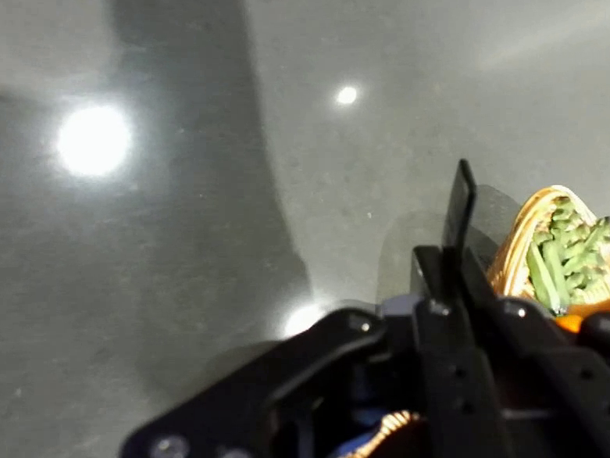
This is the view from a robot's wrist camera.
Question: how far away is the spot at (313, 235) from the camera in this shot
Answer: Approx. 325 millimetres.

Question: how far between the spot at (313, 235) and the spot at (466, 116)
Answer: Approx. 191 millimetres.

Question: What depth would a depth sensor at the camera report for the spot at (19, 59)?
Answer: Approx. 257 millimetres.

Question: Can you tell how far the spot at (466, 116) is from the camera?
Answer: Approx. 440 millimetres.

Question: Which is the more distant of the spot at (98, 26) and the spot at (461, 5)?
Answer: The spot at (461, 5).

